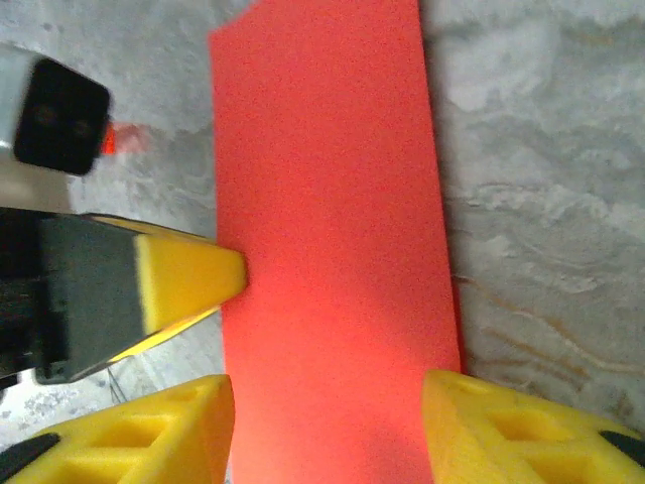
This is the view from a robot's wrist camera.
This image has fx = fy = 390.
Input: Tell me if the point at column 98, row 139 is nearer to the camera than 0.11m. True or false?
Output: False
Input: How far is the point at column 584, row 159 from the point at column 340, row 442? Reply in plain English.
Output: Close to 0.105m.
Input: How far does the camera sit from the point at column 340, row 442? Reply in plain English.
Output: Around 0.126m.
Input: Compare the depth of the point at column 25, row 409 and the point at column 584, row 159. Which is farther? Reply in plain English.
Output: The point at column 25, row 409 is the farther one.
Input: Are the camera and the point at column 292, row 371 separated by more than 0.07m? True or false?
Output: True
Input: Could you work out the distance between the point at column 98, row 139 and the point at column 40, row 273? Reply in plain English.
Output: roughly 0.068m
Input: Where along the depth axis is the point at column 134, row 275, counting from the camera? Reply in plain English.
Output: Somewhere near 0.134m.
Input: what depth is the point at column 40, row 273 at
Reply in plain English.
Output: Roughly 0.148m from the viewpoint.
